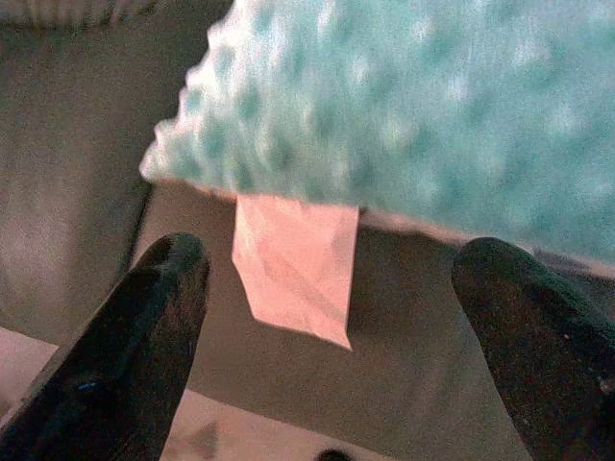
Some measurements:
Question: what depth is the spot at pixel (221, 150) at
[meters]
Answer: 0.14 meters

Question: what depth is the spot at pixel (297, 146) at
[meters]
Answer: 0.12 meters

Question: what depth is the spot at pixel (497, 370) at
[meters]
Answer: 0.08 meters

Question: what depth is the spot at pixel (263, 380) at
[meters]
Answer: 0.20 meters

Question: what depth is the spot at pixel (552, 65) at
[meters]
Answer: 0.10 meters

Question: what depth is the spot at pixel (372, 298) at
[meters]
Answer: 0.18 meters

